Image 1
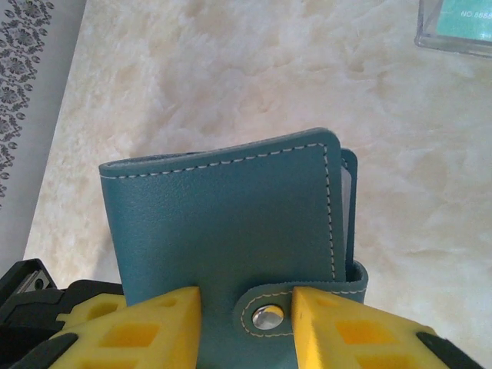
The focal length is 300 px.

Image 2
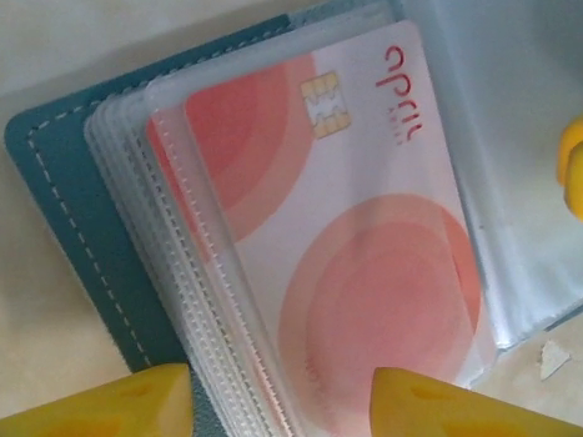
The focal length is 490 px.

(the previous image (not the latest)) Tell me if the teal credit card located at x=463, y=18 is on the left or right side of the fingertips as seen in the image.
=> Right.
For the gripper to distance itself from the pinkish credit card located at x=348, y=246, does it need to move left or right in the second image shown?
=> Left.
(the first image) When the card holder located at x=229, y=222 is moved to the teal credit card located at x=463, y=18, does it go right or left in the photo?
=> Right.
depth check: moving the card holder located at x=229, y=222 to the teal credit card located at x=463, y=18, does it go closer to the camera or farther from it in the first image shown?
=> Farther.
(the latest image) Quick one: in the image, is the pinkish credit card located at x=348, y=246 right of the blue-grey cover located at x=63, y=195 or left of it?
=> Right.
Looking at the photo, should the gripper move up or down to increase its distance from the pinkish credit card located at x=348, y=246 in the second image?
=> Down.
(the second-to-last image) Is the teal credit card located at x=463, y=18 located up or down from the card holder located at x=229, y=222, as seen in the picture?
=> Up.
